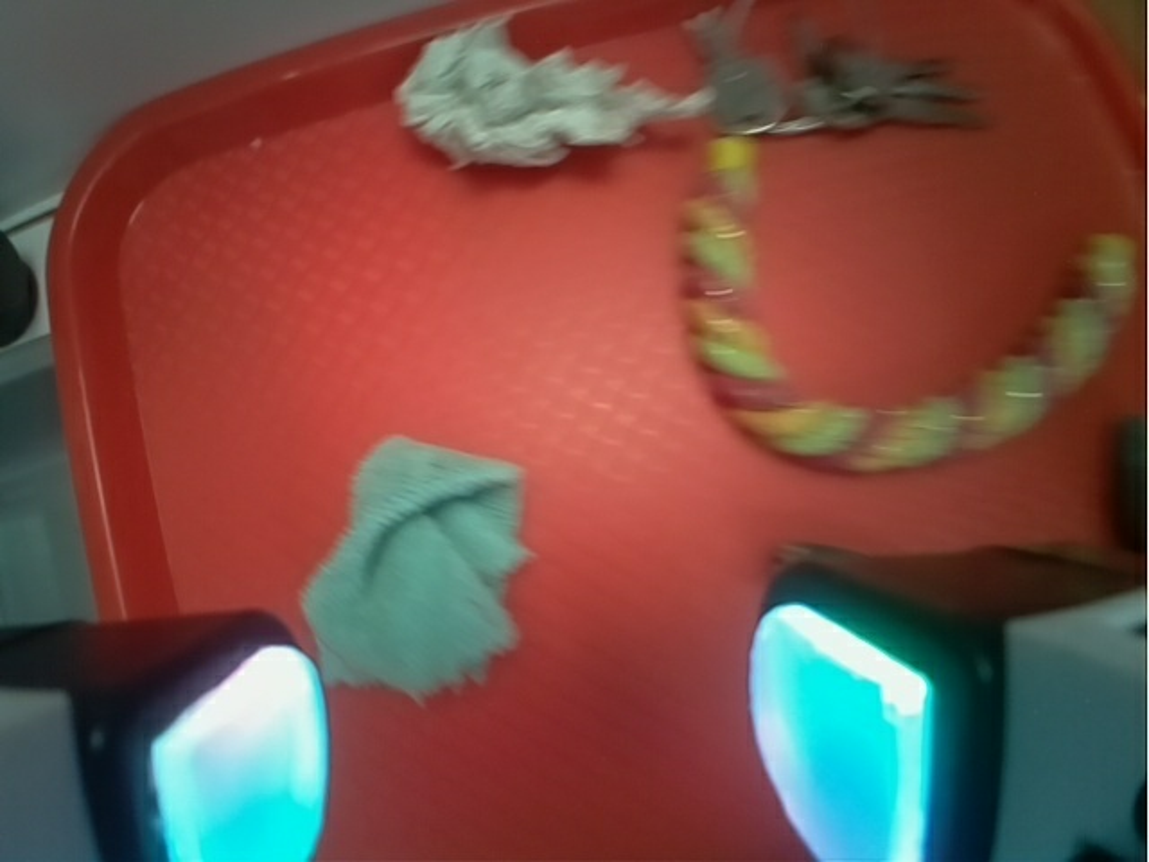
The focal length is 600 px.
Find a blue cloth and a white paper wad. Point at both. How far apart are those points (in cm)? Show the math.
Blue cloth: pixel (422, 568), depth ≈ 15.3 cm
White paper wad: pixel (514, 101), depth ≈ 16.2 cm
Difference across the image ≈ 13.0 cm
Depth difference = 16.2 - 15.3 = 0.9 cm
Straight-line distance = √(difference across the image² + depth difference²) = √(13.0² + 0.9²) = 13.0 cm
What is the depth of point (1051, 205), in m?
0.18
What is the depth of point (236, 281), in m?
0.19
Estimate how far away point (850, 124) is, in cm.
18.3
